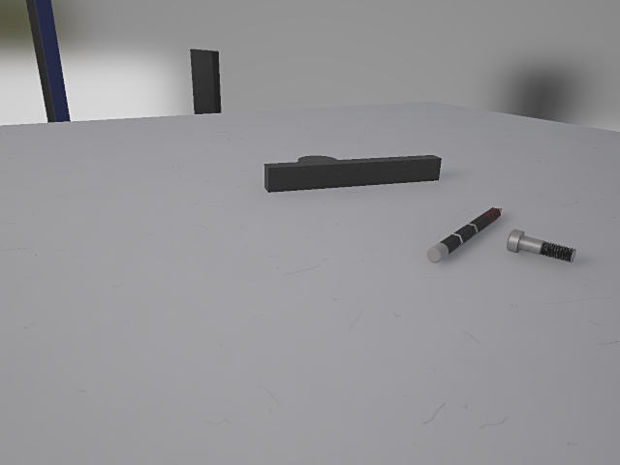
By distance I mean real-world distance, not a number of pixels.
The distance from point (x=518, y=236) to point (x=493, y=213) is 5.8 cm.
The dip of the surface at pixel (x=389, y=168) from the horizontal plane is 90°.
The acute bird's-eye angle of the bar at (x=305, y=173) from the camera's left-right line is 18°.
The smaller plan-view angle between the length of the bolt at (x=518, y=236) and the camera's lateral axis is 39°.
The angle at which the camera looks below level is 22°.
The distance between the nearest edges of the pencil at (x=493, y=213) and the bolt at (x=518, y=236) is 2.5 cm.
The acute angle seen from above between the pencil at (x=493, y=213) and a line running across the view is 51°.
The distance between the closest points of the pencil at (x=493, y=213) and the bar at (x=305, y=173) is 10.4 cm.
